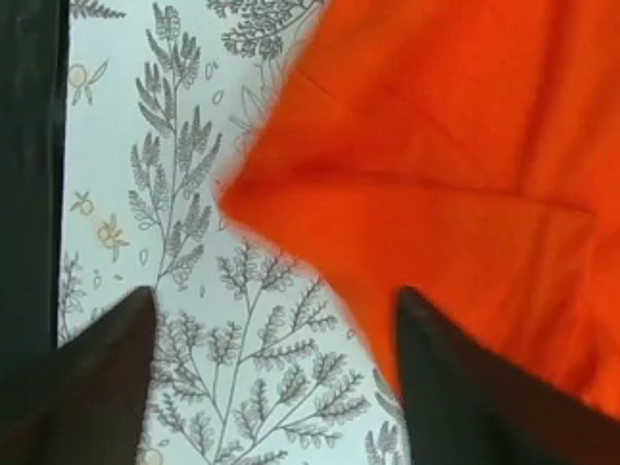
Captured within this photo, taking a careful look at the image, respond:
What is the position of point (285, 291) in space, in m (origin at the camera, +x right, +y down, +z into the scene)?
(-0.010, 0.022, 0.291)

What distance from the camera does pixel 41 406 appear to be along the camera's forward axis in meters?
0.087

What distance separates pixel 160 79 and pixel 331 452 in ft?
0.524

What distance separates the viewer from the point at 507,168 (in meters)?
0.262

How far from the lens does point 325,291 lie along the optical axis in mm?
288

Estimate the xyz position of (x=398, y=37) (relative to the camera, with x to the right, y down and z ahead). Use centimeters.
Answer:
(3.0, -6.6, 25.3)

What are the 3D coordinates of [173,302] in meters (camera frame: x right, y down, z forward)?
(-0.055, 0.028, 0.301)

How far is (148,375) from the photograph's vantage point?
0.143m

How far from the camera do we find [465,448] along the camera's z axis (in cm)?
9.5

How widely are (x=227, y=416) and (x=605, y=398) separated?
14.2 cm

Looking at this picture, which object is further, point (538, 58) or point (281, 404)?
point (281, 404)

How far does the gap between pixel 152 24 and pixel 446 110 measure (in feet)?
0.376

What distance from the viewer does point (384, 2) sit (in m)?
0.251

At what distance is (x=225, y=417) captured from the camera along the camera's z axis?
30.6 cm

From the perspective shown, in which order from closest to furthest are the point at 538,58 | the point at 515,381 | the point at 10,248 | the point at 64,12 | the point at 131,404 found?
1. the point at 515,381
2. the point at 131,404
3. the point at 538,58
4. the point at 64,12
5. the point at 10,248

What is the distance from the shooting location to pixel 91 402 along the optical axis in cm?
10.0

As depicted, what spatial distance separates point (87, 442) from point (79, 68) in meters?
0.221

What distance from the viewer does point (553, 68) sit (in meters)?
0.252

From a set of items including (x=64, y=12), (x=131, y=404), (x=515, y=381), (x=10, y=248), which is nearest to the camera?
(x=515, y=381)

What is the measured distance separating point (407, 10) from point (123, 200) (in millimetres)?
131

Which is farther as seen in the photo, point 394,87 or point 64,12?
point 64,12

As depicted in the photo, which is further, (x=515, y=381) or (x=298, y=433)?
(x=298, y=433)

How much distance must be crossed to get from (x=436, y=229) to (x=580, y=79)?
6.9cm
